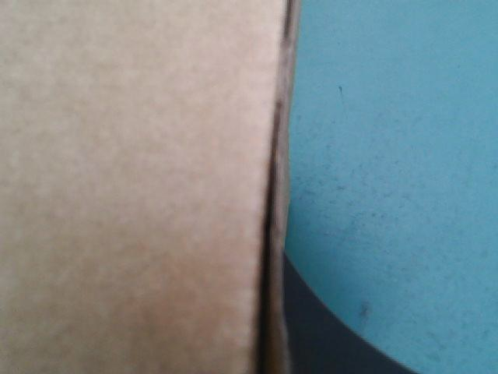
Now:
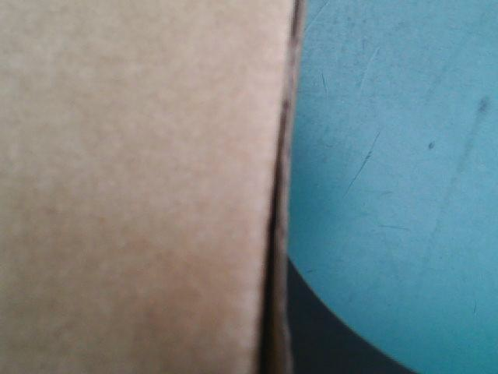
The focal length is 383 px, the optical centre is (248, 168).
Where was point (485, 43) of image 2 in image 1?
[354, 251]
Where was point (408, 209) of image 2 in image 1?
out of view
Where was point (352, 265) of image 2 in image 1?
out of view
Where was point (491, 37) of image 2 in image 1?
[359, 246]
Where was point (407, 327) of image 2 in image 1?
out of view
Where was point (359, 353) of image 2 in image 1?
on the gripper
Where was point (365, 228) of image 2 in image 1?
out of view
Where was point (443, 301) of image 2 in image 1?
out of view
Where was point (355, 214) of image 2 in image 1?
out of view
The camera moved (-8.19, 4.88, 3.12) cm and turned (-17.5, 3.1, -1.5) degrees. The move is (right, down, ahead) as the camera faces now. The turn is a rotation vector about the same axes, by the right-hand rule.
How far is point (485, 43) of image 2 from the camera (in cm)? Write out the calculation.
In image 1: (354, 251)
Lens distortion: small
Corrected for the turn = (354, 251) rotated by (17.5, -3.1, 1.5) degrees = (329, 135)
Parallax in x = 329 − 485 = -156 px
Pixels from centre = 329 − 248 = 81 px
Depth = (focal length × move right − pixels from centre × move ahead) / parallax = (383 × (-8.19) − 81 × 3.12) / (-156) = (-3136.77 − 252.72) / (-156) = -3389.49 / (-156) = 21.7 cm
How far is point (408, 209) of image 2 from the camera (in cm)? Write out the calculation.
In image 1: out of view, so can't triangulate
Estimated depth ≈ 23.4 cm
